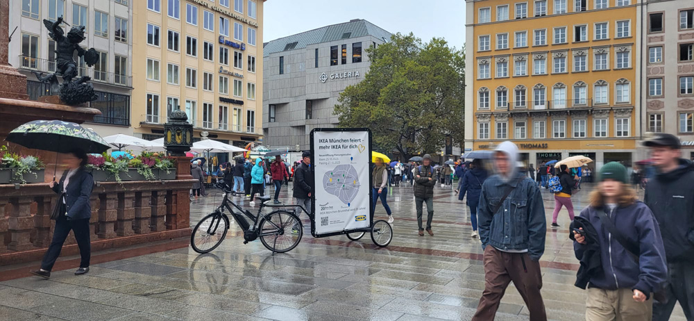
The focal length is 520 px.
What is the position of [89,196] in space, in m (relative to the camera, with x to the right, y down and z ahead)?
(-3.23, 0.45, 6.49)

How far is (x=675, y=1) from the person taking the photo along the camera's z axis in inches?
1730

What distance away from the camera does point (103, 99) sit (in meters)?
37.5

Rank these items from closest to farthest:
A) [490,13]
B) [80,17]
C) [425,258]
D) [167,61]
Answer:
[425,258]
[80,17]
[167,61]
[490,13]

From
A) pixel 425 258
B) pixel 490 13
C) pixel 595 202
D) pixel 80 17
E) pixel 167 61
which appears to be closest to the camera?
pixel 595 202

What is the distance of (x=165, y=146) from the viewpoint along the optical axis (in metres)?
9.77

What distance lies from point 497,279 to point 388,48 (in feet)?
164

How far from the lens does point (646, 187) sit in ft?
13.1

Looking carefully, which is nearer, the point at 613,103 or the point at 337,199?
the point at 337,199

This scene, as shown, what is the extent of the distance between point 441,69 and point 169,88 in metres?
25.9

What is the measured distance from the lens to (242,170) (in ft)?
69.1

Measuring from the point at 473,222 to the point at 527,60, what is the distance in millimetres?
42877

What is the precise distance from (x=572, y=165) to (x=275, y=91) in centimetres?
6320

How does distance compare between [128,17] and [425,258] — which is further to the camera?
[128,17]

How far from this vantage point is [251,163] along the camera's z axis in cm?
2128

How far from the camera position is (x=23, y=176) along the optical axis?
22.6 ft

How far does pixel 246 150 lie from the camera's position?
33.1 metres

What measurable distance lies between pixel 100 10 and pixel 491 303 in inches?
1560

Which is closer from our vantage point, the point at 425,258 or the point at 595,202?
the point at 595,202

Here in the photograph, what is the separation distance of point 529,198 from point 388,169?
1148 inches

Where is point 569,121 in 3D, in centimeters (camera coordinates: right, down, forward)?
(2072, -365, 4825)

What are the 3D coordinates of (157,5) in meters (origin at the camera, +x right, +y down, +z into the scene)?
(-15.18, -12.45, 41.56)

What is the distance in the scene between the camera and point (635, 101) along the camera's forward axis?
150 ft
